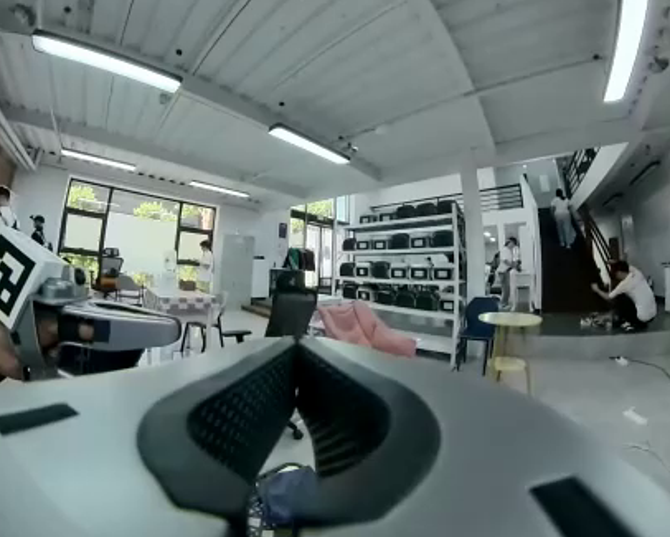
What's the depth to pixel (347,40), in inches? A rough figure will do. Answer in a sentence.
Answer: The range from the camera to pixel (347,40) is 56 inches.
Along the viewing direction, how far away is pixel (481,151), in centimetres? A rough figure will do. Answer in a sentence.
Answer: From where the picture was taken, pixel (481,151) is about 312 centimetres away.
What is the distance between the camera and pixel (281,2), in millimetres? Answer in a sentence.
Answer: The z-distance from the camera to pixel (281,2) is 1047 millimetres.
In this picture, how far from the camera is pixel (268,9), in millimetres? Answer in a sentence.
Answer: The camera is separated from pixel (268,9) by 1087 millimetres.
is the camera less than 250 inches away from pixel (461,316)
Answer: Yep
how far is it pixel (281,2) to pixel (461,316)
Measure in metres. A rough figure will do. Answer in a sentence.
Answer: The Euclidean distance from pixel (281,2) to pixel (461,316) measures 3.73 metres.
